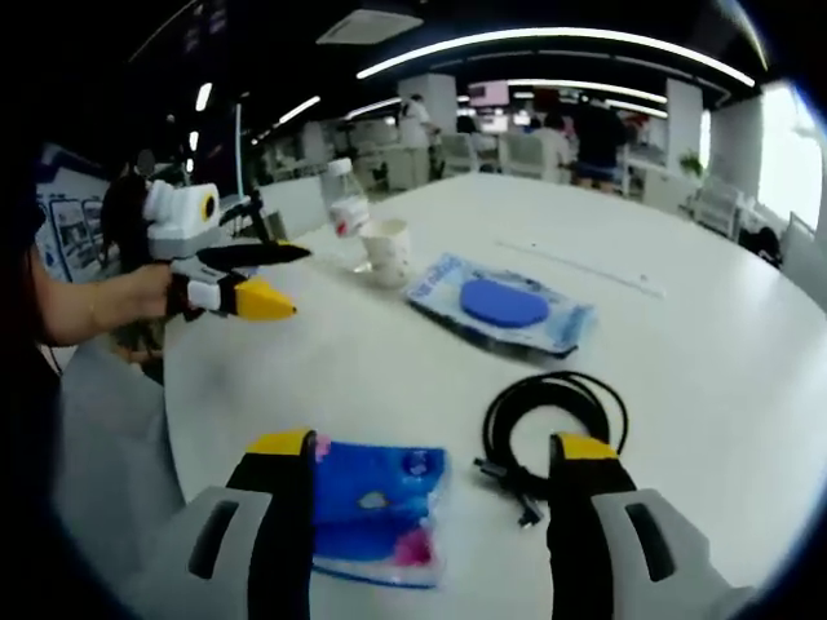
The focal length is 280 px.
### How wide should I open the fingers to get around the cup located at column 385, row 238? Roughly is fine. Say it as you would aloud.
Five centimetres.

### Please tell me the depth of the cup located at column 385, row 238 as seen from the camera. Roughly is fine. Say it as you would aloud.
Thirty-two centimetres.

